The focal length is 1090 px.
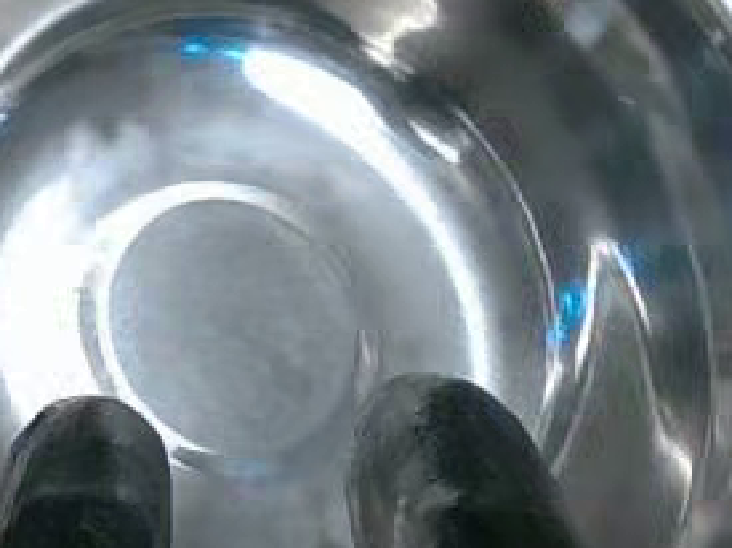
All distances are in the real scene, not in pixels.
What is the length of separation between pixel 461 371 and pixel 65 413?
0.091 metres

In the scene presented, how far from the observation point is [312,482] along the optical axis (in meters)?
0.158

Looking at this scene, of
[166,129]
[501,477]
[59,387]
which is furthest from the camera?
[166,129]

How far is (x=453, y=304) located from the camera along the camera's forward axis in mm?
179

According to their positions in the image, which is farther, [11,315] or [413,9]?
[413,9]

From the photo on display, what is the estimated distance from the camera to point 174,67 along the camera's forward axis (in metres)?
0.170

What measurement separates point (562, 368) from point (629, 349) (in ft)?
0.036

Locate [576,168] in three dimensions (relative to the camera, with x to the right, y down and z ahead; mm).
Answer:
(32, -16, 178)

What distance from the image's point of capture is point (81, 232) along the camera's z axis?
15.7cm

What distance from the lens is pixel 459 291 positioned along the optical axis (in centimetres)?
18.0

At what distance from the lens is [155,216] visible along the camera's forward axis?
0.165 metres

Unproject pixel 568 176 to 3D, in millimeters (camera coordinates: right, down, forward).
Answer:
(31, -15, 179)

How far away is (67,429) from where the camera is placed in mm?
91

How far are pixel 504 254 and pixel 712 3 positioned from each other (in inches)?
1.85

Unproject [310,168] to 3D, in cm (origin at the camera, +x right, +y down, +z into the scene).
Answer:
(-1.0, -1.7, 17.9)

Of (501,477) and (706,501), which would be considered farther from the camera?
(706,501)

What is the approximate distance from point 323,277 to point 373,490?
85 millimetres

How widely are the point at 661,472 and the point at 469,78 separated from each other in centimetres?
6.8

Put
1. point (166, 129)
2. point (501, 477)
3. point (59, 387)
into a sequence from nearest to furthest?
point (501, 477)
point (59, 387)
point (166, 129)

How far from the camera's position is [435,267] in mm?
180

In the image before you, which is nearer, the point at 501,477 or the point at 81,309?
the point at 501,477

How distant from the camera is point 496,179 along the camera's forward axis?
0.182 meters
